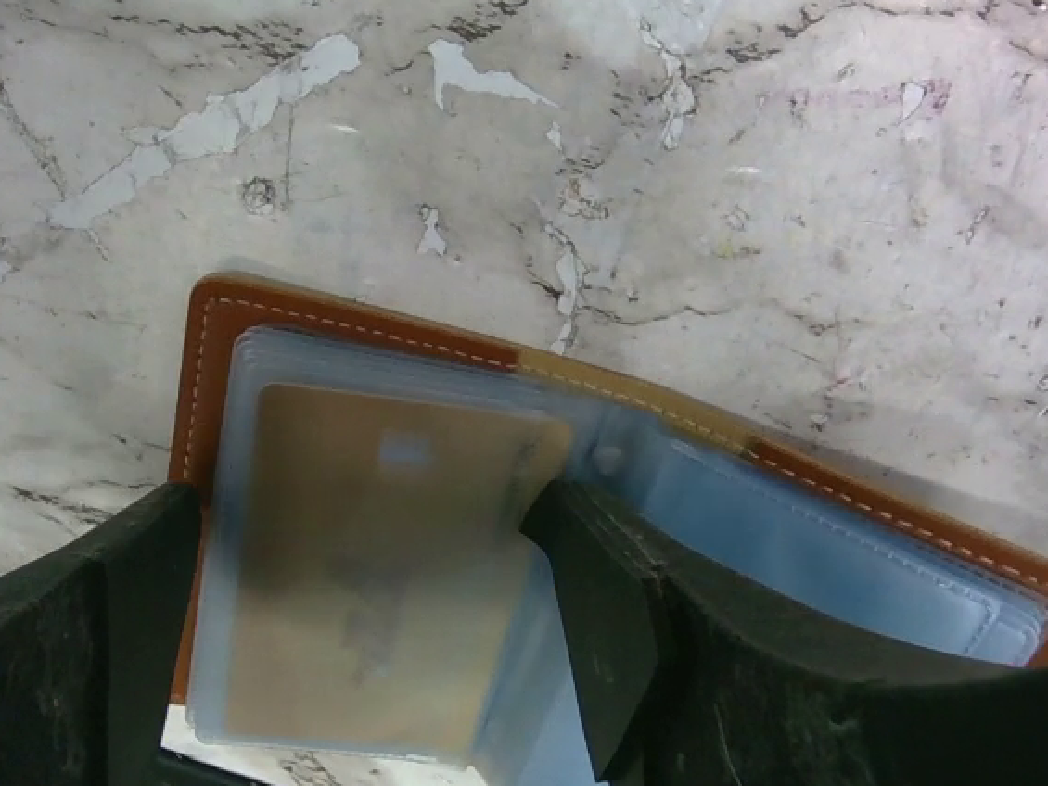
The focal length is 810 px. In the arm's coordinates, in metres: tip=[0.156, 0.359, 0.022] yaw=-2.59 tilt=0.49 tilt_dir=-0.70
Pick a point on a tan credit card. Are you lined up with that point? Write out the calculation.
Tan credit card: at (397, 482)
Going straight down, the gripper lands at: (375, 499)
Error right in the image ~ 0.004 m
Error up in the image ~ 0.005 m
Image right, in the arm's axes = (cos(yaw), sin(yaw)) = (cos(-2.59), sin(-2.59)) = (-0.852, -0.524)
Image up, in the arm's axes = (-sin(yaw), cos(yaw)) = (0.524, -0.852)
Move = error right * image right + error up * image up = 0.004 * (-0.852, -0.524) + 0.005 * (0.524, -0.852) = (-0.001, -0.006) m
Target = tip + move = (0.156, 0.359) + (-0.001, -0.006) = (0.155, 0.353) m
Length of the move = sqrt((-0.001)**2 + (-0.006)**2) = 0.006 m
Lined up (within 0.02 m)? 0.006 < 0.02, so yes
